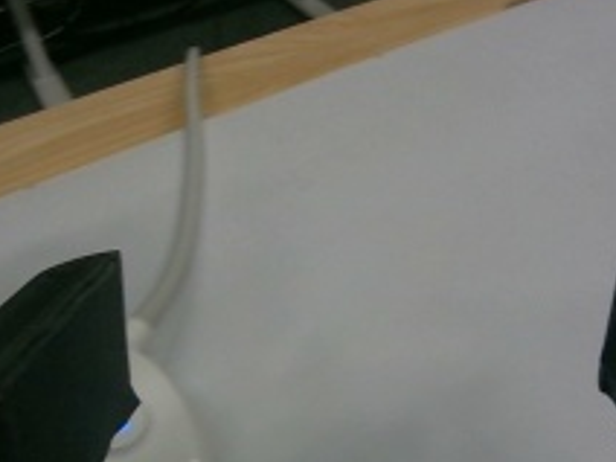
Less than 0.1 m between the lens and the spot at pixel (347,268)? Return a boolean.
False
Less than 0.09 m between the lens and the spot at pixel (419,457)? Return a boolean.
False
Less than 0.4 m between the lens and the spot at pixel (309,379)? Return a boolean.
True
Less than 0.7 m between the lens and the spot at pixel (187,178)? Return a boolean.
True
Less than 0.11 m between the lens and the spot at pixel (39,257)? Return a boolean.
False
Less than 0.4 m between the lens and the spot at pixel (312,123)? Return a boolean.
True
